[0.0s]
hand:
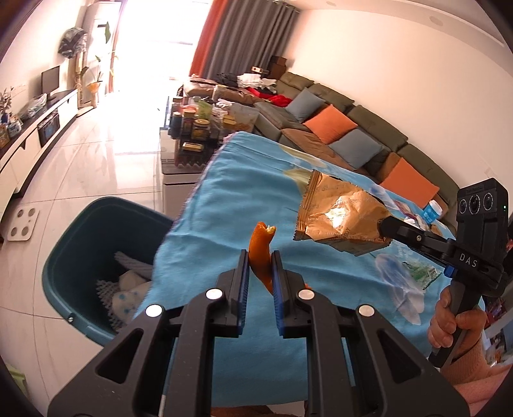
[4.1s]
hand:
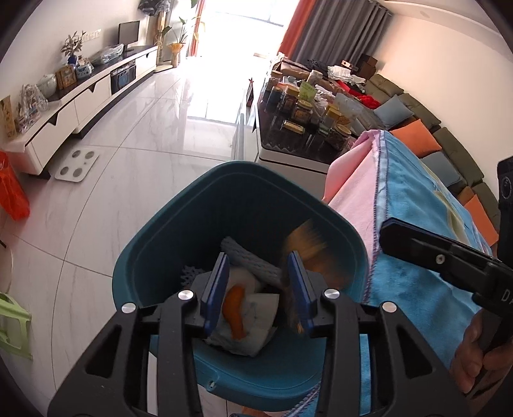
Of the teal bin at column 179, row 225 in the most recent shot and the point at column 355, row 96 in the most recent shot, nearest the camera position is the teal bin at column 179, row 225 in the most recent shot.
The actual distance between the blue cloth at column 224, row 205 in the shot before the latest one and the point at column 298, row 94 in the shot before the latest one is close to 250.2 cm.
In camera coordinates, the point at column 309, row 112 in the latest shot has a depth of 84.6 cm.
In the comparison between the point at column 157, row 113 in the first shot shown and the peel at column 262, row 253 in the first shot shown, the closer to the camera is the peel at column 262, row 253 in the first shot shown.
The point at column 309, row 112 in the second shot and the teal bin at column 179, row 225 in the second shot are 88.4 cm apart.
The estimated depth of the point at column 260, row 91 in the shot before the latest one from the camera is 235.9 cm.
